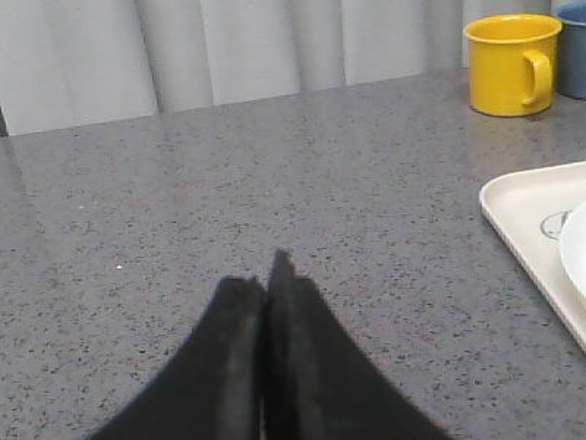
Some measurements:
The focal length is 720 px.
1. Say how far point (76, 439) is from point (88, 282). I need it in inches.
They're about 5.2 inches apart.
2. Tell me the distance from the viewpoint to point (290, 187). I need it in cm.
Close to 53.7 centimeters.
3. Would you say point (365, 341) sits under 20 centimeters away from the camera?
No
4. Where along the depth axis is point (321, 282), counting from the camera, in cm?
Close to 42.3 centimeters.
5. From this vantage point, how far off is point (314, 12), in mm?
Somewhere near 694 millimeters.
